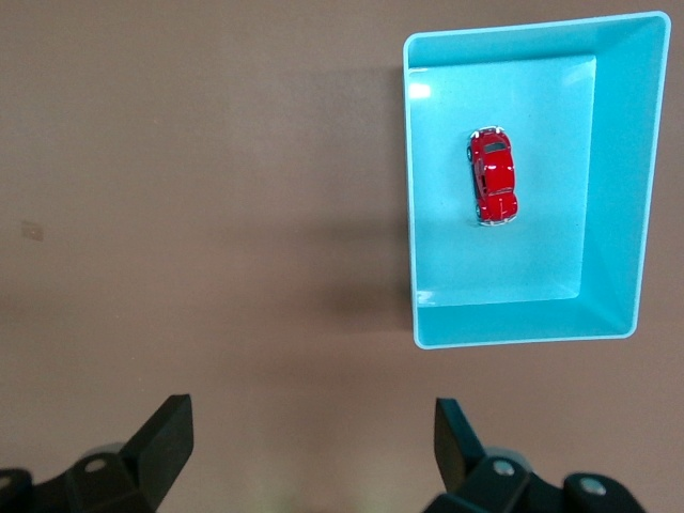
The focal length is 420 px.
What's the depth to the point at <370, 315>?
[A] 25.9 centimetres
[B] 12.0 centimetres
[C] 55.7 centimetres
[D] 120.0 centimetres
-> [C]
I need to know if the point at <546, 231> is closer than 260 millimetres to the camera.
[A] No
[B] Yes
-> [A]
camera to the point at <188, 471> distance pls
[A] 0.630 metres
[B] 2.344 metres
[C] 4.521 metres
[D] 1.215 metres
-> [A]
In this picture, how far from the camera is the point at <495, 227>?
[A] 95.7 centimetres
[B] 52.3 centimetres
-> [B]
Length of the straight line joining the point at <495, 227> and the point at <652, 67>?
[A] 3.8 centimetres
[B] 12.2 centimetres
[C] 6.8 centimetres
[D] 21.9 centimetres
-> [D]
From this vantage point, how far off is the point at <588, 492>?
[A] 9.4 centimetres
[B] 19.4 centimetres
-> [A]
